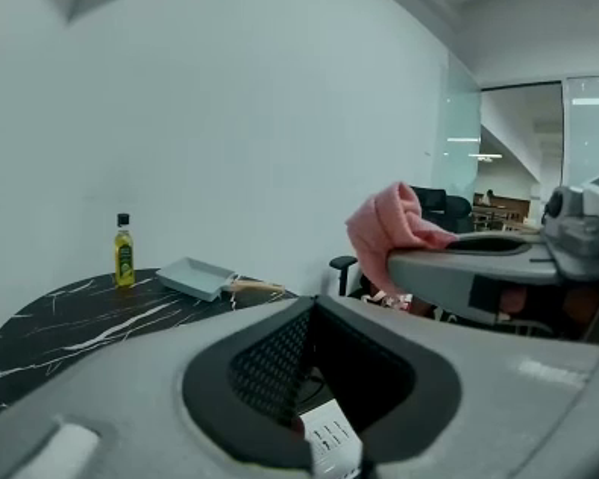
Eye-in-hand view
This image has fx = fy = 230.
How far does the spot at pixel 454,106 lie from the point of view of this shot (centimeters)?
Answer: 159.8cm.
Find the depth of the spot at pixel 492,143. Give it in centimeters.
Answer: 274.4cm.
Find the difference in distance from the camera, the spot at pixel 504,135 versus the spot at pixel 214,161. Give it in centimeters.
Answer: 169.1cm.
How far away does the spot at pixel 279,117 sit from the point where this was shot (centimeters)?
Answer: 97.4cm.
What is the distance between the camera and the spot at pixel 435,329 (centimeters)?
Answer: 7.6cm.
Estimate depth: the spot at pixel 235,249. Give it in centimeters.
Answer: 109.2cm.
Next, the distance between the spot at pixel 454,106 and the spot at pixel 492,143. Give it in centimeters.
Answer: 204.7cm.
